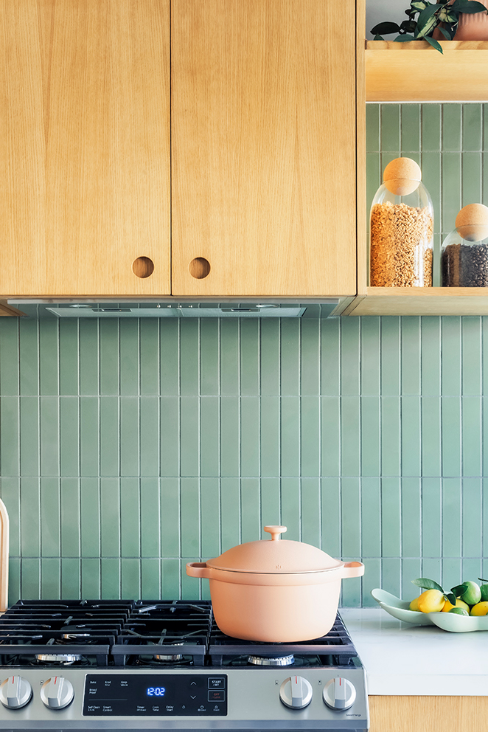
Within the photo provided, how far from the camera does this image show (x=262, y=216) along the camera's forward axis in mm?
1777

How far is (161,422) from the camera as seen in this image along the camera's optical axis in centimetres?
215

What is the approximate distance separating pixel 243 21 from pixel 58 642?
4.49ft

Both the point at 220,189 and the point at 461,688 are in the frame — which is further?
the point at 220,189

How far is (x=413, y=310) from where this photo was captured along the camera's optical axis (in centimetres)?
206

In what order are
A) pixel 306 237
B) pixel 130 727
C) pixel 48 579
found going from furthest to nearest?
pixel 48 579
pixel 306 237
pixel 130 727

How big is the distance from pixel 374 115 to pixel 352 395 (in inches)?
29.1

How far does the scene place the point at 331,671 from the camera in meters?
1.47

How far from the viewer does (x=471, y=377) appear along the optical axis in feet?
7.12

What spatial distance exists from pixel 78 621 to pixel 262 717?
1.76 ft

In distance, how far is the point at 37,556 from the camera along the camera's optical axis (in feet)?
6.94

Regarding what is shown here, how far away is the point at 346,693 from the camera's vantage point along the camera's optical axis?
144cm

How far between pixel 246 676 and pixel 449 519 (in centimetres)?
88

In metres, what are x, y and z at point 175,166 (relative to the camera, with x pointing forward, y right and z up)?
(1.78, -0.15, 0.43)

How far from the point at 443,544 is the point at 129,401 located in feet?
3.02

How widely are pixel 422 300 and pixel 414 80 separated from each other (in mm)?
555

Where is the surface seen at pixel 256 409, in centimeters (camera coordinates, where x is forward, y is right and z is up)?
(215, 3, -12)

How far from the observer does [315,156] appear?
1786 mm

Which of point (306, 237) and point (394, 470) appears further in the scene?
point (394, 470)

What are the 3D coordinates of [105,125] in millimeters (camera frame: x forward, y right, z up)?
(1784, -302, 519)

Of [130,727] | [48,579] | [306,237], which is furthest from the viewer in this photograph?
[48,579]

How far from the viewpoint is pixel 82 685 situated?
146cm
